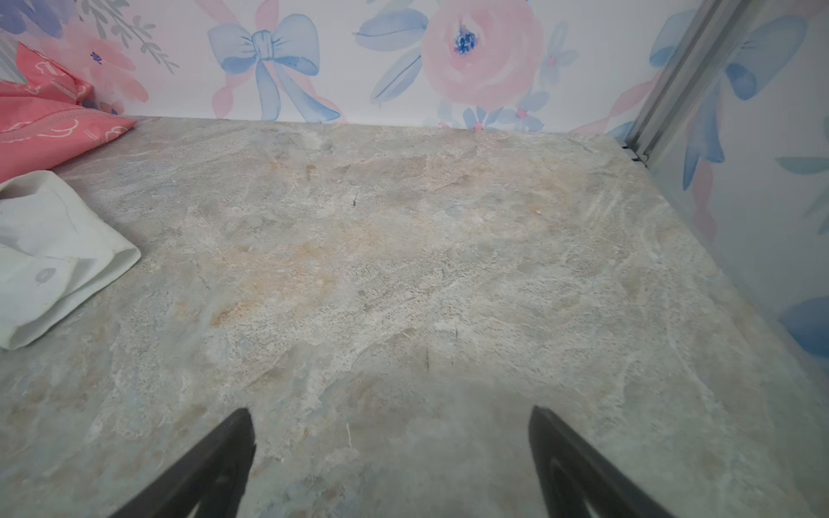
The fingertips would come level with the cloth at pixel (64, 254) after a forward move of 148 mm.
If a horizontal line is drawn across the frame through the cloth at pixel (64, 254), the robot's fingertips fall below it.
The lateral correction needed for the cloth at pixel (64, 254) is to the left.
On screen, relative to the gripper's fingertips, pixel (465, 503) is lower.
